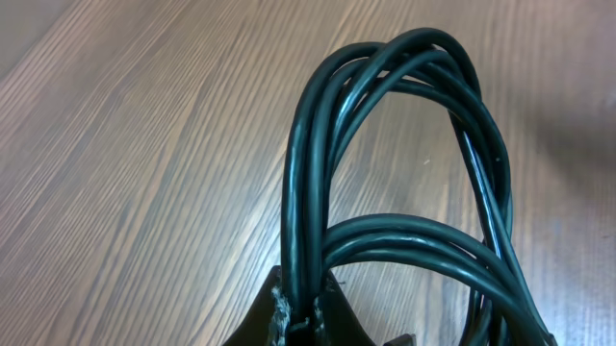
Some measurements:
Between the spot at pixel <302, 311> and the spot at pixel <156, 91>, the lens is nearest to the spot at pixel <302, 311>.
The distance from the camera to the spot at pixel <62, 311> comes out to 27.6 cm.
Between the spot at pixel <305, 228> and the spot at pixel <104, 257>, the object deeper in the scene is the spot at pixel <104, 257>.
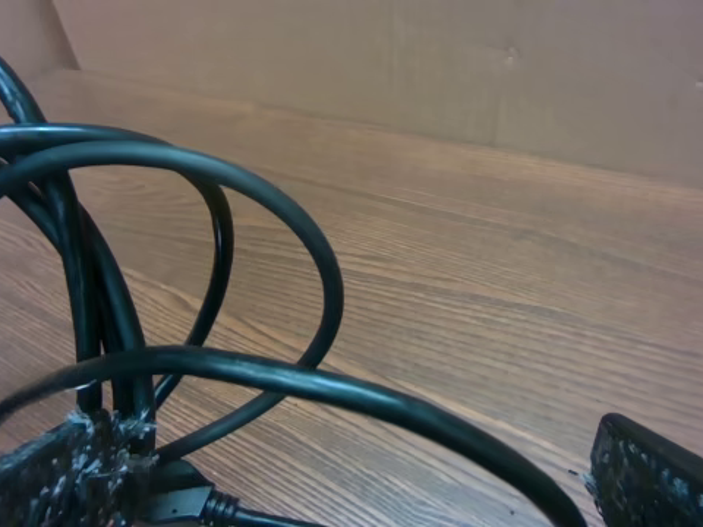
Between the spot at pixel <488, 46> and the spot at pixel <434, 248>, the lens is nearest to the spot at pixel <434, 248>.
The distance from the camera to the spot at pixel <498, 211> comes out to 51.1 cm.
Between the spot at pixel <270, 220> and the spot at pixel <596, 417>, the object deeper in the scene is the spot at pixel <270, 220>.
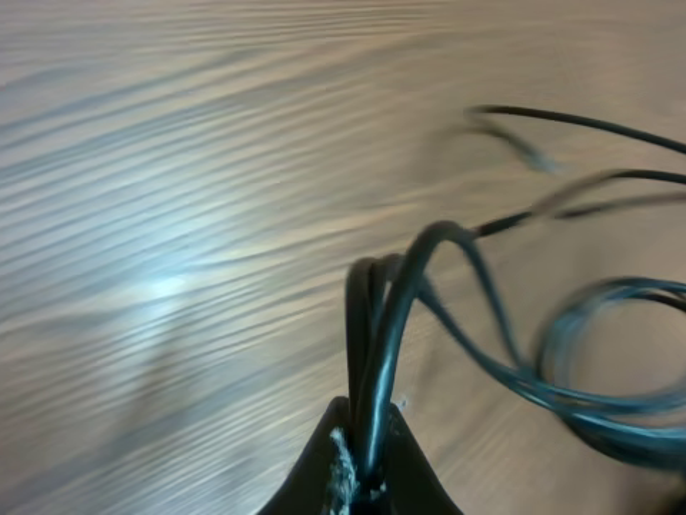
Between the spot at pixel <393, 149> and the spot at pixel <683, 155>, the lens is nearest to the spot at pixel <393, 149>.
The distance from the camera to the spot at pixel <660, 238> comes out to 49.9 cm.
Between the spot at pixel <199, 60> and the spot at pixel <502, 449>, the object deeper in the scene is the spot at pixel <502, 449>.
